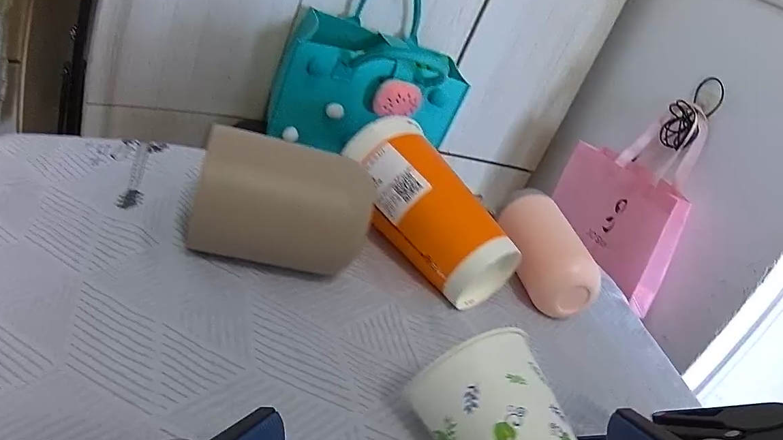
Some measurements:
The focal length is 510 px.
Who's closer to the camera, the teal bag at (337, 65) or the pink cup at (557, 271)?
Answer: the pink cup
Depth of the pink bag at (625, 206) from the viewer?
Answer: around 950 millimetres
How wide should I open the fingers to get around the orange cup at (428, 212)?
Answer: around 65 millimetres
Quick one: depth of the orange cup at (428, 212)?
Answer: around 336 millimetres
